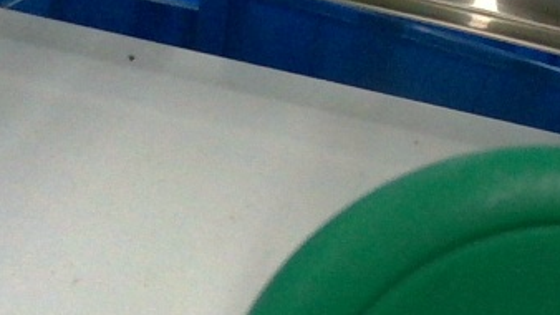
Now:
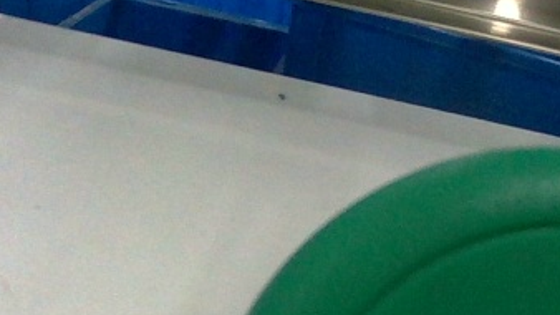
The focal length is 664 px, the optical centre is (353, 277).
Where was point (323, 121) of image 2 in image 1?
[178, 83]
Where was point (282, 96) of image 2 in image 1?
[142, 60]
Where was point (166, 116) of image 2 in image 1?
[21, 76]
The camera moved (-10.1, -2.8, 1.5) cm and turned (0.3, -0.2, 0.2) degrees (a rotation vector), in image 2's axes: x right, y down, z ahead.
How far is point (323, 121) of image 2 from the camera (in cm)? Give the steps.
In image 1: (178, 83)
Lens distortion: small
Without the rotation = (178, 83) rotated by (-0.3, 0.2, -0.2) degrees = (180, 88)
Shift in x = 180 − 323 = -143 px
Pixels from centre = 180 − 353 = -173 px
Depth = (focal length × move right − pixels from centre × move ahead) / shift = (664 × (-10.1) − (-173) × 1.5) / (-143) = (-6706.4 − (-259.5)) / (-143) = -6446.9 / (-143) = 45.1 cm
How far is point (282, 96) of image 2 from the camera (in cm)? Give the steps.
In image 1: (142, 60)
Lens distortion: small
Without the rotation = (142, 60) rotated by (-0.3, 0.2, -0.2) degrees = (144, 65)
Shift in x = 144 − 282 = -138 px
Pixels from centre = 144 − 353 = -209 px
Depth = (focal length × move right − pixels from centre × move ahead) / shift = (664 × (-10.1) − (-209) × 1.5) / (-138) = (-6706.4 − (-313.5)) / (-138) = -6392.9 / (-138) = 46.3 cm
